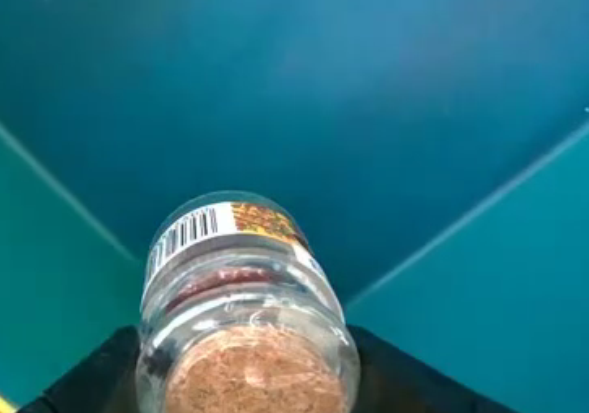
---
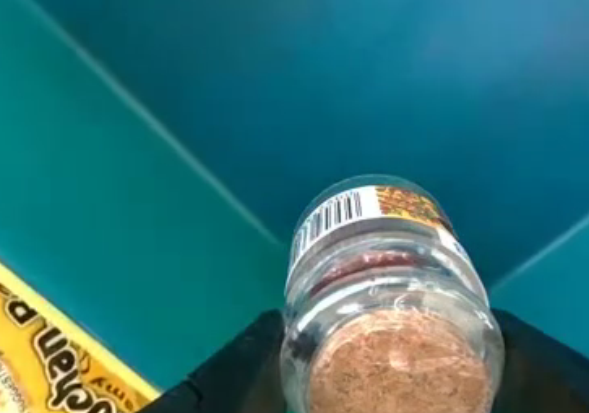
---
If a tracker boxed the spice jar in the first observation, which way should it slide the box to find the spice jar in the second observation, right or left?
right
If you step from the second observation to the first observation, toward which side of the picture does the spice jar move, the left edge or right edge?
left edge
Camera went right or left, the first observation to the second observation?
left
